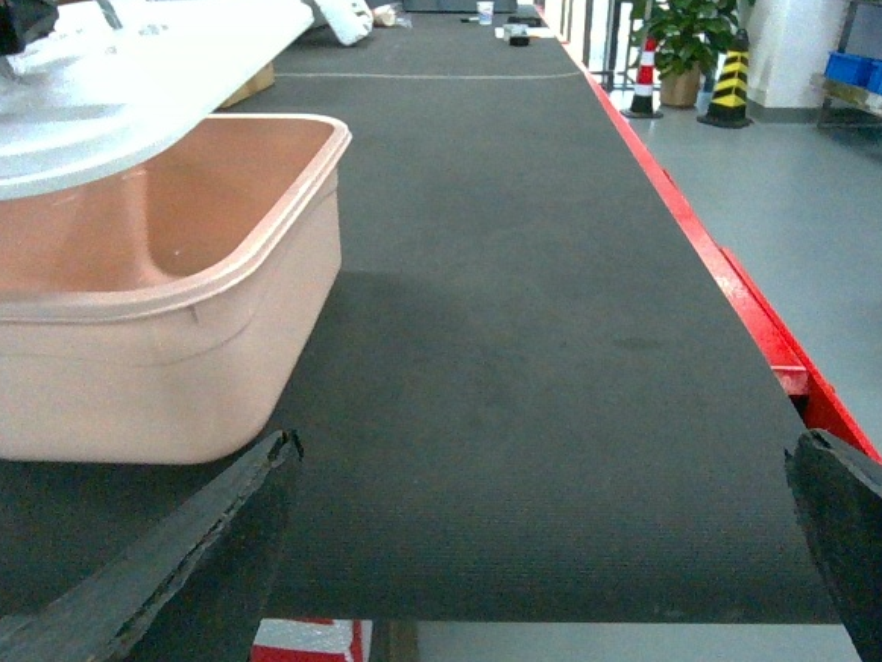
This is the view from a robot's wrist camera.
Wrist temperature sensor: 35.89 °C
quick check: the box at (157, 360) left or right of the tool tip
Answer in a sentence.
To center on the box at (157, 360), the arm must translate left.
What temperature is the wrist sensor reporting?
The wrist sensor is reporting 35.89 °C.
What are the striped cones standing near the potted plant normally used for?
They are normally used to warn people of hazards or to mark off an area.
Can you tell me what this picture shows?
A long table with a dark surface holds a beige-pink plastic bin with a translucent lid tilted above it, with the gripper's dark fingers in the foreground and striped cones and a potted plant in the background.
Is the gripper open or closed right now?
It is open.
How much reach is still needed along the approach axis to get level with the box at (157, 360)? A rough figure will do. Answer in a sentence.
The forward offset of the box at (157, 360) from the gripper's fingertips along the tool axis is 18 centimeters.
